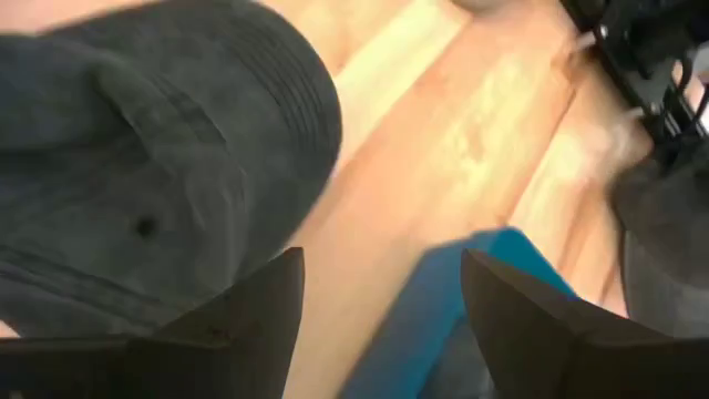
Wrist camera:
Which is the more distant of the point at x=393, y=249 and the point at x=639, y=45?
point at x=639, y=45

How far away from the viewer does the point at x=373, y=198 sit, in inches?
9.7

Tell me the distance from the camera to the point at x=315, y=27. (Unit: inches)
9.6

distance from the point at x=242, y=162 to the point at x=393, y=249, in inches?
4.9

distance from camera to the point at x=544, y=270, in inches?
8.7

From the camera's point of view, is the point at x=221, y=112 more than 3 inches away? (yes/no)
Yes.

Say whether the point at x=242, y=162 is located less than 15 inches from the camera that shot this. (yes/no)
Yes.

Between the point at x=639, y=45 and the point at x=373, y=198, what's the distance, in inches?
14.1

